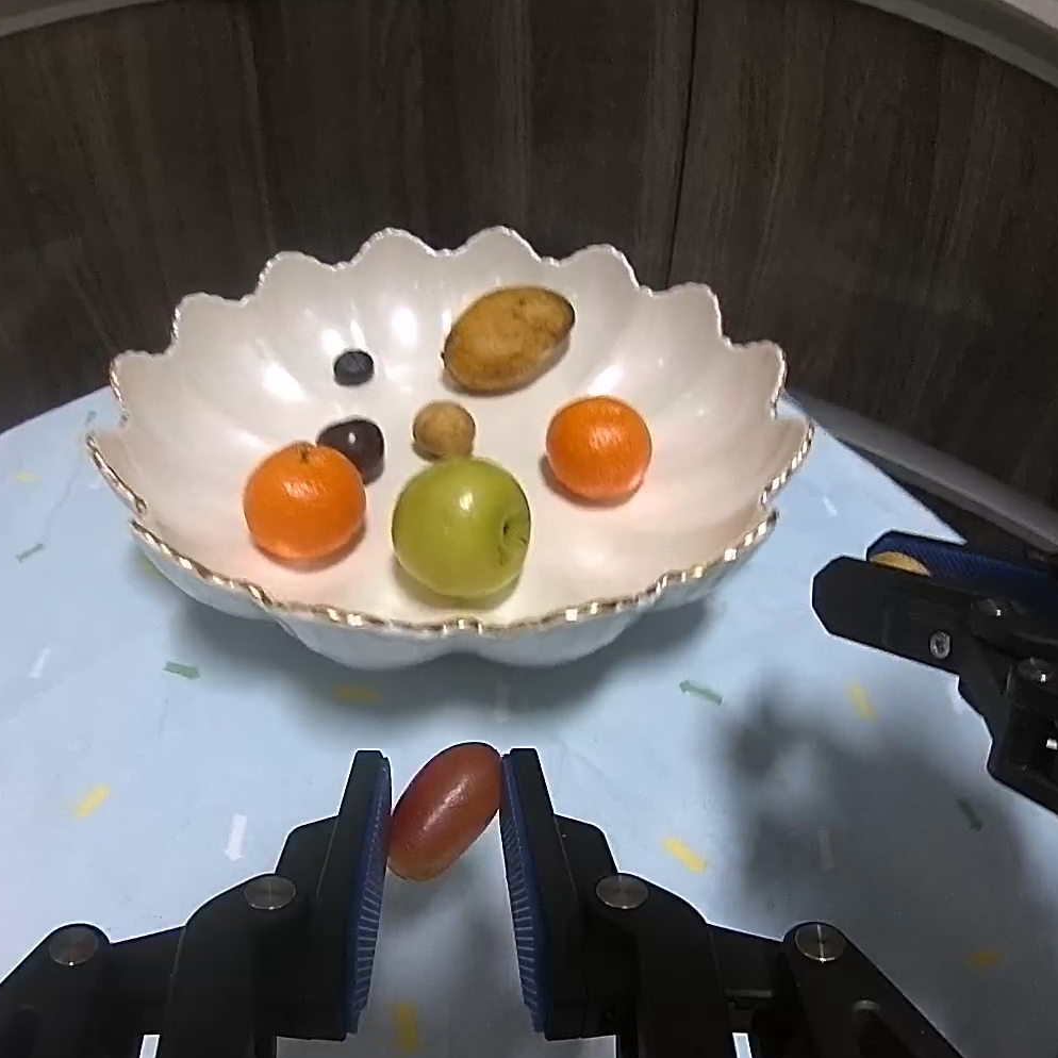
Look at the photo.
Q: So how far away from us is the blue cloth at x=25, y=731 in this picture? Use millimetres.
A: 206 mm
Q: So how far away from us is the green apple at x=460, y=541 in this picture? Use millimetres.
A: 209 mm
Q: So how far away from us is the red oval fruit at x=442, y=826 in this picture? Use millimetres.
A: 116 mm
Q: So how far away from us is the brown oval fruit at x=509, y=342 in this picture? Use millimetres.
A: 304 mm
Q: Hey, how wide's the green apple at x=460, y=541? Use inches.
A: 1.9 in
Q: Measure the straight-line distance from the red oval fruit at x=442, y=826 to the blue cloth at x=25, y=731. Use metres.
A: 0.182 m
